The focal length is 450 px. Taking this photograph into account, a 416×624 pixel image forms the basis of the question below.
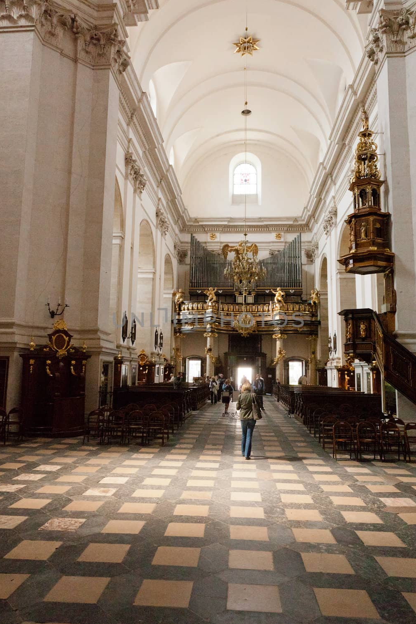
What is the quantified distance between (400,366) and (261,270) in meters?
14.8

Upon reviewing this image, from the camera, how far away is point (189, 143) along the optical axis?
2683 centimetres

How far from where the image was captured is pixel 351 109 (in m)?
15.4

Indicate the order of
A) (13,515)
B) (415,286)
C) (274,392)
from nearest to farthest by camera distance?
1. (13,515)
2. (415,286)
3. (274,392)

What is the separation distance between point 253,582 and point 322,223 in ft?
73.2

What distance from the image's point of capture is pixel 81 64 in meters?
11.6

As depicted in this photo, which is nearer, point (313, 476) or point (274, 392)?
point (313, 476)

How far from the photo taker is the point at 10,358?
9.27 meters

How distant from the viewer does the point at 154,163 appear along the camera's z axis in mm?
20140

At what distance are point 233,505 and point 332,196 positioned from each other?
1838 cm

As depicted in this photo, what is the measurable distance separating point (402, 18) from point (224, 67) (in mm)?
11858

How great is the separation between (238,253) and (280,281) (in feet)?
19.1

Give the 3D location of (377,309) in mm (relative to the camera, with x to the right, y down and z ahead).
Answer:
(4866, -70, 12924)

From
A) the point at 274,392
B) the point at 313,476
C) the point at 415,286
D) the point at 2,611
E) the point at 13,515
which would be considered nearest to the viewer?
the point at 2,611

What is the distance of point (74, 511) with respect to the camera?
447 cm

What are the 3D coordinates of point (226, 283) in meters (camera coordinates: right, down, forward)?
(1.17, -1.78, 28.42)

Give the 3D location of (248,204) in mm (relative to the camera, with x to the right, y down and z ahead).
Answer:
(2735, -7289, 30494)

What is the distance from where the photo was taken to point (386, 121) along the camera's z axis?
11.2 metres

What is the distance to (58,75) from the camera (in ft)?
36.9

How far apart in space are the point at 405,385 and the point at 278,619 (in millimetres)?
7483

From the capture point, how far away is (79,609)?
269 cm

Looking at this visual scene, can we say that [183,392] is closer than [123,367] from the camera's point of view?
Yes

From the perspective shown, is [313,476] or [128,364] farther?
[128,364]
